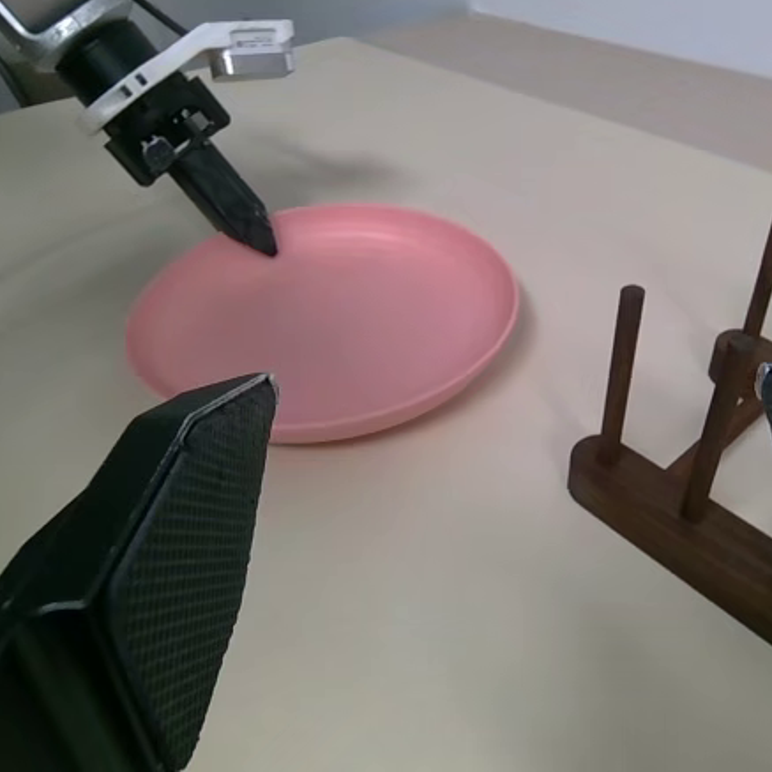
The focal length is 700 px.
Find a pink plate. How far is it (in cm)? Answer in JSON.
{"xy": [382, 308], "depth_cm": 38.6}
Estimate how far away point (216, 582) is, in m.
0.077
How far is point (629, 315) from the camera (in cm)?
22.0
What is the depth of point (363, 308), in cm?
38.8
